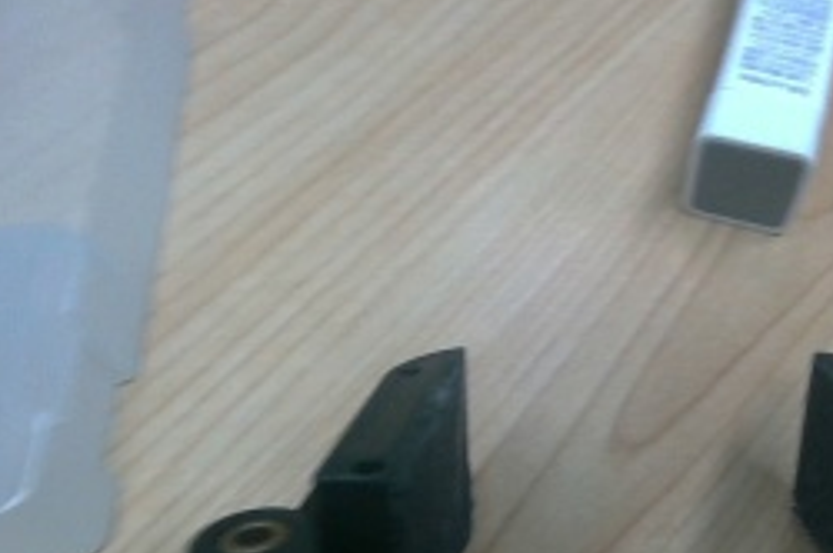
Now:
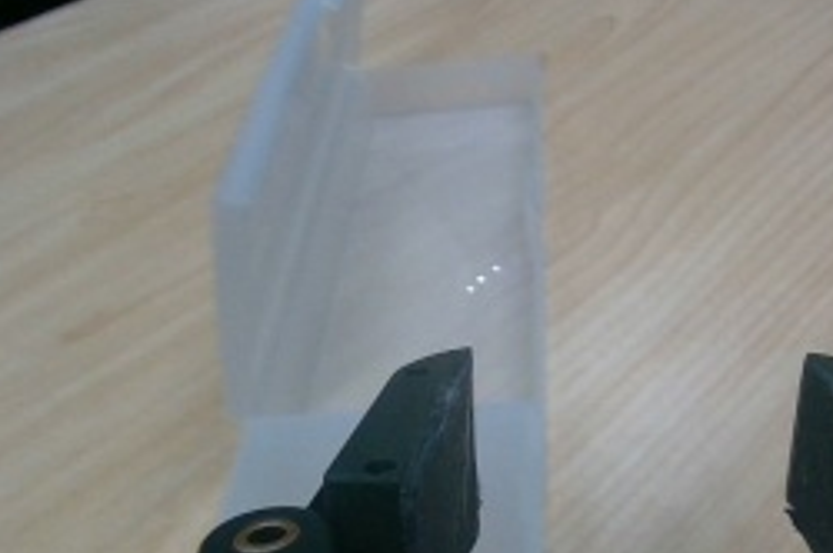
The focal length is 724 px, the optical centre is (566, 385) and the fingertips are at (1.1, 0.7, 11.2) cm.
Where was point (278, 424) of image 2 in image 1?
out of view
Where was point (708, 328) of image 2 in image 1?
[419, 128]
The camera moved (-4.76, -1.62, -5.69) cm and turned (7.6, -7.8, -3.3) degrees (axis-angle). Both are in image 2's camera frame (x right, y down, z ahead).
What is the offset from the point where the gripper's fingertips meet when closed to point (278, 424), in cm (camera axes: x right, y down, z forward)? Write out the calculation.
Match in image 1: out of view, so can't triangulate
Depth by eye ≈ 16.8 cm
Right of the camera = (x − centre x) × depth ÷ focal length = (278 − 566) × 16.8 ÷ 724 = -6.7 cm
Down from the camera = (y − centre y) × depth ÷ focal length = (424 − 385) × 16.8 ÷ 724 = 0.9 cm
Offset = (right, down, depth) − fingertips = (-6.7, 0.9, 16.8) − (1.1, 0.7, 11.2) = (-7.8, 0.2, 5.6) cm
Between the fingers? no
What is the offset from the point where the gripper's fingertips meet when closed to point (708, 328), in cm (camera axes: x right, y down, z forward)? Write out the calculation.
Match in image 1: (419, 128)
Lens distortion: small
With the camera's turn undone = (419, 128) rotated by (-7.6, 7.8, 3.3) degrees = (535, 230)
Disparity in x = 535 − 708 = -173 px
Pixels from centre = 535 − 566 = -31 px
Depth = (focal length × move right − pixels from centre × move ahead) ÷ disparity = (724 × (-4.76) − (-31) × (-5.69)) ÷ (-173) = (-3446.24 − 176.39) ÷ (-173) = -3622.63 ÷ (-173) = 20.9 cm
Right of the camera = (x − centre x) × depth ÷ focal length = (708 − 566) × 20.9 ÷ 724 = 4.1 cm
Down from the camera = (y − centre y) × depth ÷ focal length = (328 − 385) × 20.9 ÷ 724 = -1.6 cm
Offset = (right, down, depth) − fingertips = (4.1, -1.6, 20.9) − (1.1, 0.7, 11.2) = (3.0, -2.3, 9.7) cm
Between the fingers? no
